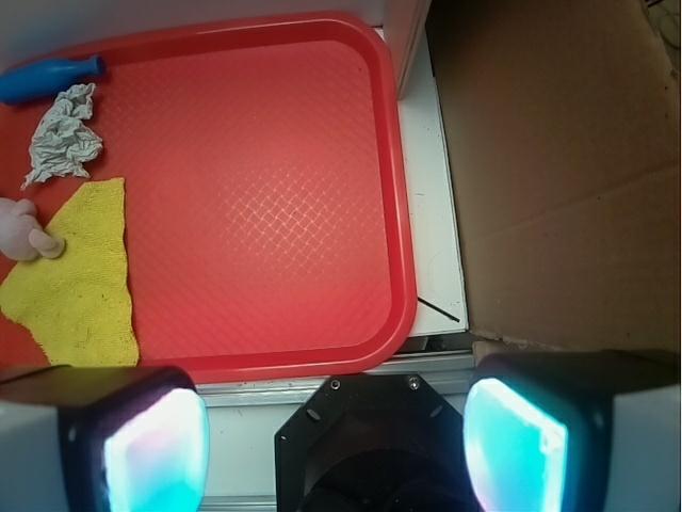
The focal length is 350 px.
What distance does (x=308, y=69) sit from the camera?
29.9cm

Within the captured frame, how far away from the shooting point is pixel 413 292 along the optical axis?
0.273 m

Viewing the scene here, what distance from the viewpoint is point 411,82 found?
295mm

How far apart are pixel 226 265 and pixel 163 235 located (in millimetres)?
59

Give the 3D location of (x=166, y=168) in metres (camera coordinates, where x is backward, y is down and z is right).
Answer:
(-0.294, -0.079, -0.133)

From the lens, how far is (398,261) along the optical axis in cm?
27.6

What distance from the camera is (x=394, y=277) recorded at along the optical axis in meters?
0.278

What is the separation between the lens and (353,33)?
29.4 centimetres

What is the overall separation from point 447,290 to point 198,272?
7.92 inches

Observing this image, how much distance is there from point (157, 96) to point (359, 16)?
19.1cm

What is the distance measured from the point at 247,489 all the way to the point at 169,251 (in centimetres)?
20.1

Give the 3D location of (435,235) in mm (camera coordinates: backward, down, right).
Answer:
(-284, -21, 90)

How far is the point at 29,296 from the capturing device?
28.2 centimetres

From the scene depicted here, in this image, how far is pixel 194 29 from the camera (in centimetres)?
29.4

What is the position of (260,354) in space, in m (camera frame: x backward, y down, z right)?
(-0.278, 0.074, -0.050)

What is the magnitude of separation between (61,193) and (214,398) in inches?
8.75

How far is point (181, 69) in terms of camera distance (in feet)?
0.989

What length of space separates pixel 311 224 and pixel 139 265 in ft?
0.483
